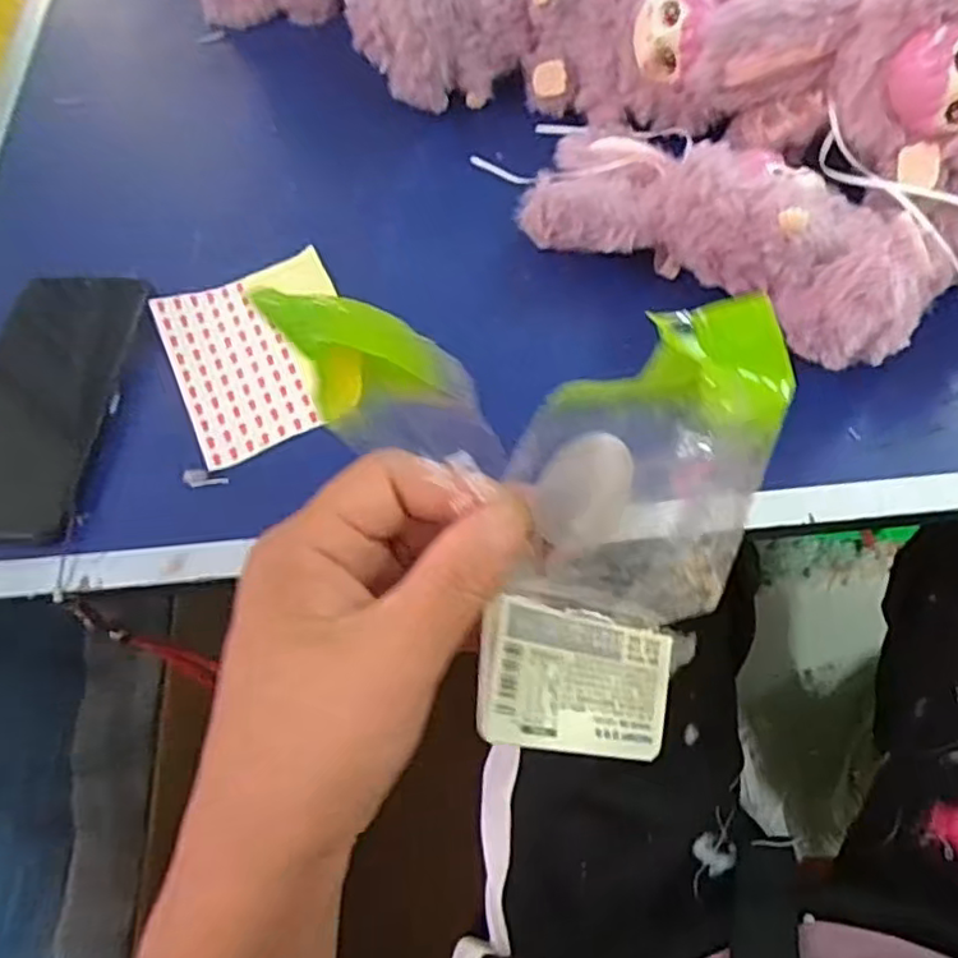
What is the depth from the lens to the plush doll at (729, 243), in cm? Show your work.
Opposite edges: (556, 149), (930, 306)
Physical span parallel to the image plane ~ 21.8 cm
Span in pixels = sqrt((930 - 556)**2 + (306 - 149)**2) = 406 px
Focal length ~ 770 px
Depth = focal length * physical span / span in pixels = 770 * 21.8 / 406 = 41.3 cm
